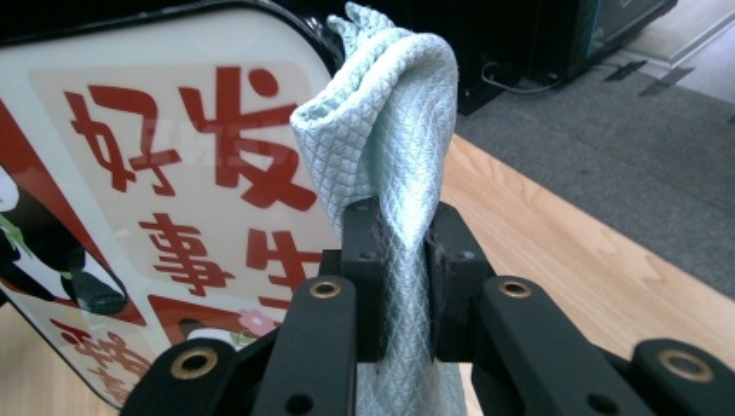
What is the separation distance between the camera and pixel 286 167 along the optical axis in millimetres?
135

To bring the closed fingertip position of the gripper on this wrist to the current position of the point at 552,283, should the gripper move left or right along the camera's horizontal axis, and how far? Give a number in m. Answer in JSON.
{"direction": "right", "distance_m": 0.152}

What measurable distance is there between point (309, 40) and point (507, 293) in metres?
0.072

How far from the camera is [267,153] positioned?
13.4 centimetres

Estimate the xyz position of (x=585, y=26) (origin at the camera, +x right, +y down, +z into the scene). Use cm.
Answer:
(72.8, -60.3, 124.3)

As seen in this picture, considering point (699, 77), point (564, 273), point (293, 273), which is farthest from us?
point (699, 77)

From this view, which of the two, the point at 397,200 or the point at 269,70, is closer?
the point at 397,200

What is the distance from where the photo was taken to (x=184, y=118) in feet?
0.438

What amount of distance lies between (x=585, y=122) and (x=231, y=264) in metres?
1.424

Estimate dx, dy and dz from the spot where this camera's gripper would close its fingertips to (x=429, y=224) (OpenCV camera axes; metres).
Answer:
(0.006, -0.003, -0.021)

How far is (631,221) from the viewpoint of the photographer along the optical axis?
1033mm

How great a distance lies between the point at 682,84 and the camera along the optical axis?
1291mm

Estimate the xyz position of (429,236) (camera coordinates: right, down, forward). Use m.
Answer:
(0.015, 0.007, 0.087)

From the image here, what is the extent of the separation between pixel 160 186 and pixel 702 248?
122.2cm

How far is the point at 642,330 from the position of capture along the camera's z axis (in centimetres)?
28.4

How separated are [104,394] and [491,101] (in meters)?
1.485

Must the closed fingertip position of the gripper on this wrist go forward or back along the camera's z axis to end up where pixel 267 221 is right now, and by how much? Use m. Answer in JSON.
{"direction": "forward", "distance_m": 0.039}

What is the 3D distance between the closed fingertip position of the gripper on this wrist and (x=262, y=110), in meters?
0.059

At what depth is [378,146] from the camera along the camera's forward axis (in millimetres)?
95

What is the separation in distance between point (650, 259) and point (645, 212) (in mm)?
898

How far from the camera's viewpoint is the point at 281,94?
0.120 meters

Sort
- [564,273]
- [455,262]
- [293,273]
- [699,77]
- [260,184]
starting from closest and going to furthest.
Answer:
[455,262]
[260,184]
[293,273]
[564,273]
[699,77]

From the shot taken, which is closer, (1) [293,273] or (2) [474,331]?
(2) [474,331]

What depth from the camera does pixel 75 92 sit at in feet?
0.450

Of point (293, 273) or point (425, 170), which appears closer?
point (425, 170)

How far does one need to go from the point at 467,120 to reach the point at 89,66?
4.705 ft

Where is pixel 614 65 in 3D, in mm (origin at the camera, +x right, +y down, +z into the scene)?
(951, -548, 1432)
